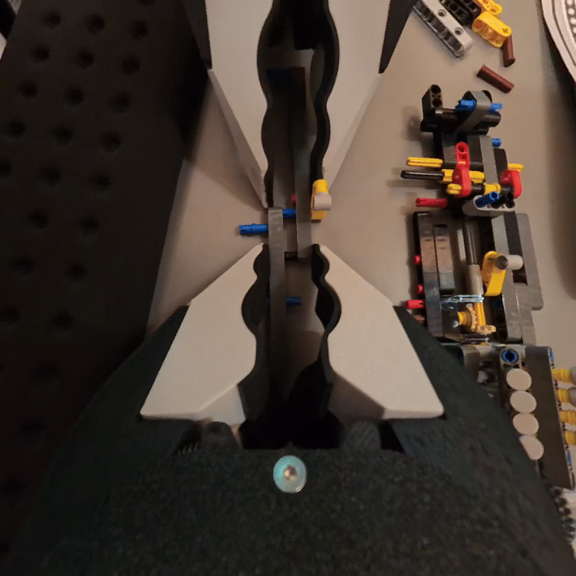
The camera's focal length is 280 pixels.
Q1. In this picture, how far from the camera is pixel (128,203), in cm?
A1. 13.6 centimeters

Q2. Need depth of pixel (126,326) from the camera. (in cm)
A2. 13.3 centimeters

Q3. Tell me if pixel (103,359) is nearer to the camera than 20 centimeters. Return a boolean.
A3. True

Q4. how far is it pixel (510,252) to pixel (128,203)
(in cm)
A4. 20.0 centimeters

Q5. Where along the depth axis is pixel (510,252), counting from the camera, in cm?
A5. 15.1 centimeters

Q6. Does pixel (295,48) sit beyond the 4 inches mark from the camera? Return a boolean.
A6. True

